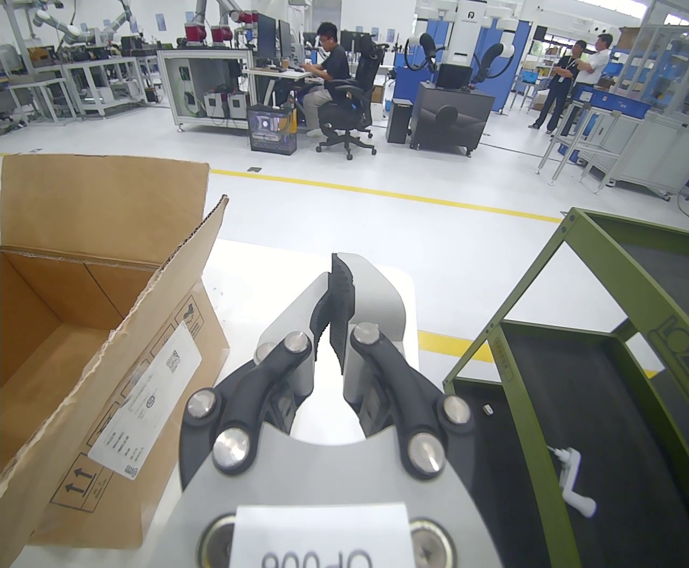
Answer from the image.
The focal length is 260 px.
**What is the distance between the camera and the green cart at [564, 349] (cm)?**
62.8 cm

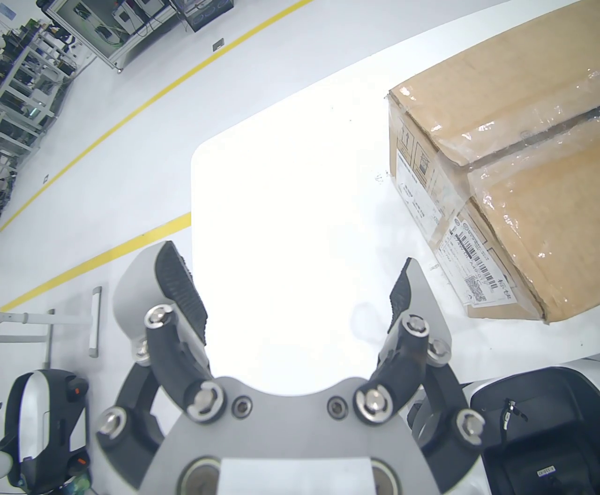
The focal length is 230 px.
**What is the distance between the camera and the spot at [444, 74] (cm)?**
19.7 cm

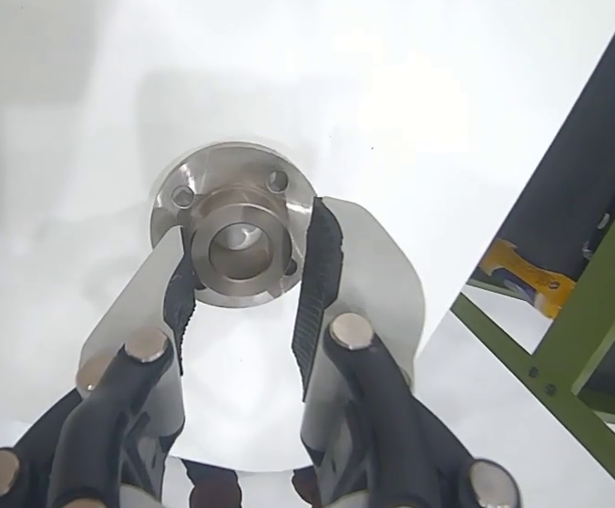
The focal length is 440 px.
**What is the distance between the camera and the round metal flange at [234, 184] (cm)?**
13.2 cm

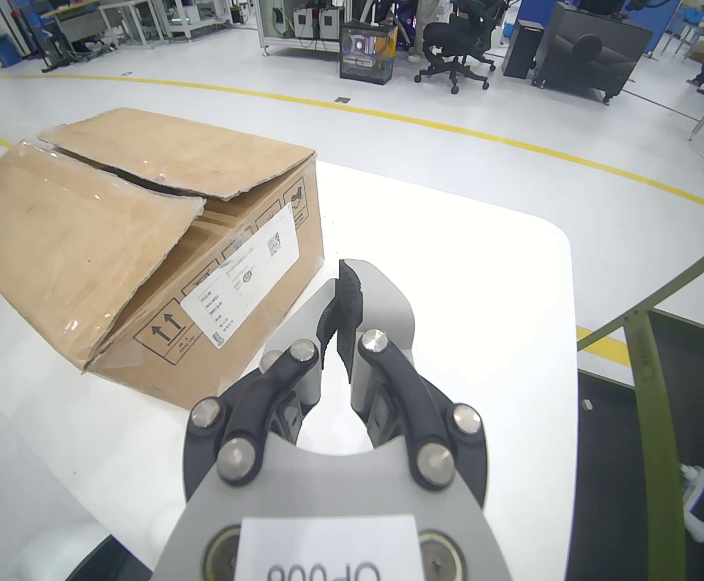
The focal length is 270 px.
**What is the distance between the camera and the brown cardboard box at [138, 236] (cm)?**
16.9 cm

